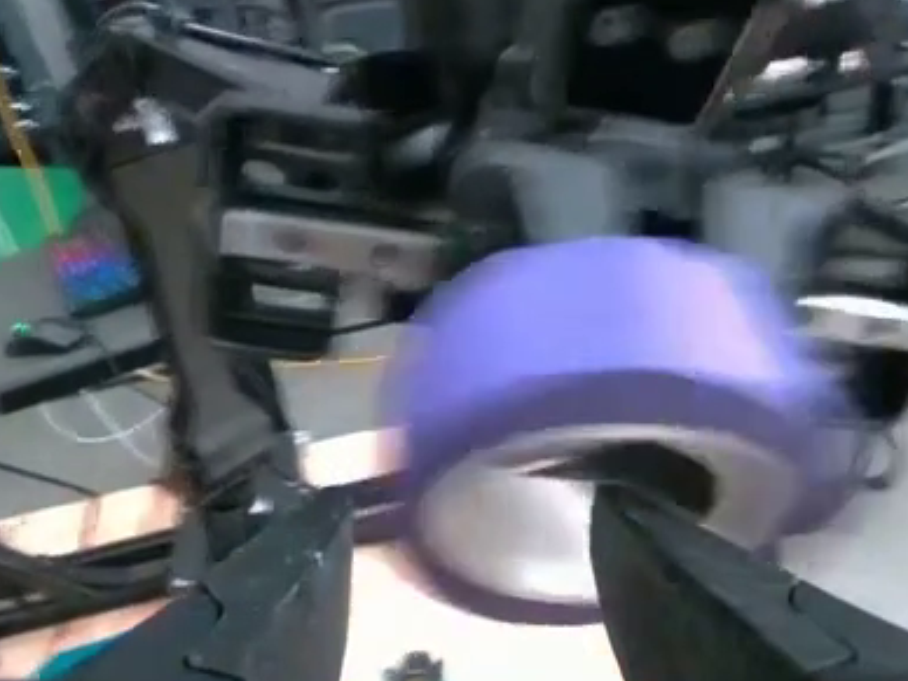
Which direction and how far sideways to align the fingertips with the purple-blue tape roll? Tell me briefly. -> 1.3 centimeters right, more or less.
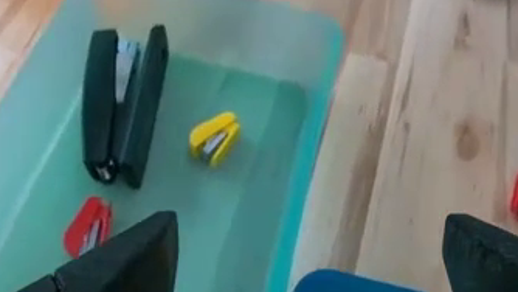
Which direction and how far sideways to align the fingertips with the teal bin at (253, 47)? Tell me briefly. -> 2.3 centimeters left, more or less.
